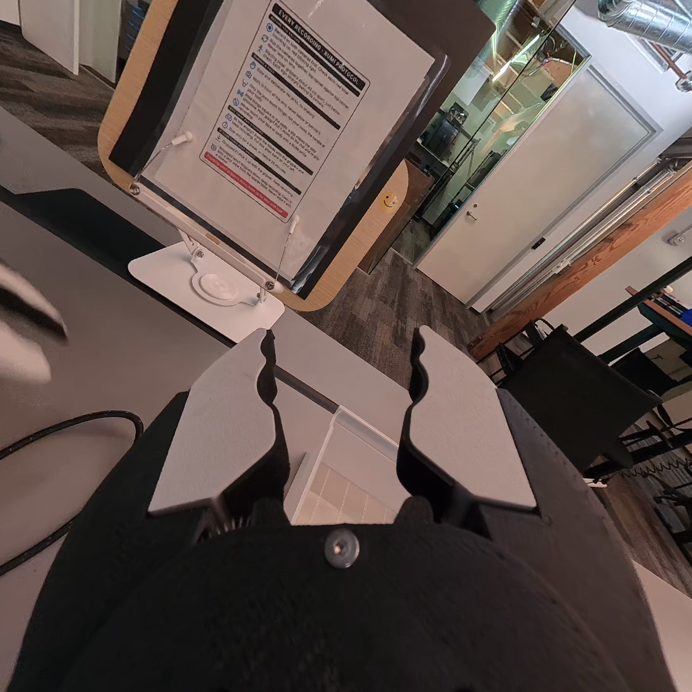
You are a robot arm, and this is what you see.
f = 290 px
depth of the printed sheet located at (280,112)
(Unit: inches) 13.2
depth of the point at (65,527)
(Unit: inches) 9.4
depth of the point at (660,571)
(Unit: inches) 89.2
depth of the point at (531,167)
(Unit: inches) 123.6
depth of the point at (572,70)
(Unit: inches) 107.8
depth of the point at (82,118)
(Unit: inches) 75.9
